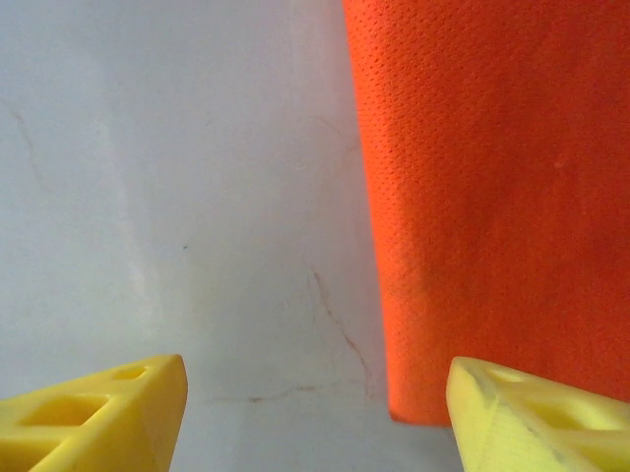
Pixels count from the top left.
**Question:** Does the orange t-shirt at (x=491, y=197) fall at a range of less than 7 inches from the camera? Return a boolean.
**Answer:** true

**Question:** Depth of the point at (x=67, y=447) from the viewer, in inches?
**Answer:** Looks like 2.2 inches.

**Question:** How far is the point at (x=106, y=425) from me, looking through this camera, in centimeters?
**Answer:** It's 6.1 centimeters away.

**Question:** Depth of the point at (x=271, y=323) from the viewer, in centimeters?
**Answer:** About 11.3 centimeters.

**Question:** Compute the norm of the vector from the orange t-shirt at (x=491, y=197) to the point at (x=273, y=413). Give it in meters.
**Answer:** Roughly 0.090 meters in a straight line.

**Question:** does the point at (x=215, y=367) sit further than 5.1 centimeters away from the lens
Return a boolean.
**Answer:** true

